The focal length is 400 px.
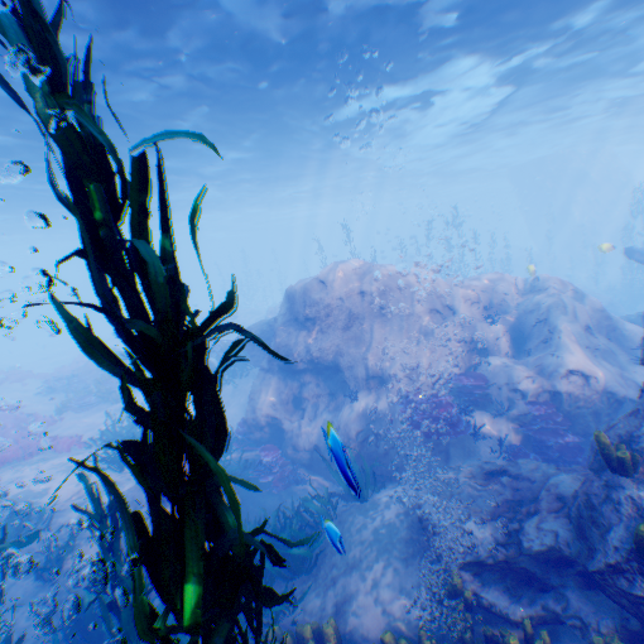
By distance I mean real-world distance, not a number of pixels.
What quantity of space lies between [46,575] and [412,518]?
7904 mm

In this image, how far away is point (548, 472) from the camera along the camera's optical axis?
7123mm

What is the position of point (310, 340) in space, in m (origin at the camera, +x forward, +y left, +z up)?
(13.46, 0.37, -0.61)

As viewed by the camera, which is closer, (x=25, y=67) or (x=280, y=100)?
(x=25, y=67)

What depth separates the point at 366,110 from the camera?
2014cm

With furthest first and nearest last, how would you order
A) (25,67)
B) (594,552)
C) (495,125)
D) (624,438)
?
(495,125) → (624,438) → (594,552) → (25,67)

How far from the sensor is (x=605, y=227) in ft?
137

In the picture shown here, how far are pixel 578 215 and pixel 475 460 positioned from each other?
141 ft

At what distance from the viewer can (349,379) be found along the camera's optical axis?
12.9m

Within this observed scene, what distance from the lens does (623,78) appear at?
67.7 ft

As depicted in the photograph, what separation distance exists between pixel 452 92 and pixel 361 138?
7.03 meters

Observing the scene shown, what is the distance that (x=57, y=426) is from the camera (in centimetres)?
1985

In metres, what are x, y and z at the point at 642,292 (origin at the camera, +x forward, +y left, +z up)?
(28.82, -23.64, 2.19)

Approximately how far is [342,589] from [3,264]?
94.2m

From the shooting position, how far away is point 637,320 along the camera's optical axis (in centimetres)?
1589

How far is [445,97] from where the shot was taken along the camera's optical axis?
781 inches

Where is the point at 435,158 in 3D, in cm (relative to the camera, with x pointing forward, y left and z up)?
(3500, -996, 1434)

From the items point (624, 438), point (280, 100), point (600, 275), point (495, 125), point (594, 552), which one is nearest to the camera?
point (594, 552)

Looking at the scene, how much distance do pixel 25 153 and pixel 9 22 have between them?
75.9ft

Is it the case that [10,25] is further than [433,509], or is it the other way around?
[433,509]

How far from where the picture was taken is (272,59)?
542 inches

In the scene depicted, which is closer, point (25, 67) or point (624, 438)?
point (25, 67)

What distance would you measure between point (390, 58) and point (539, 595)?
16447mm
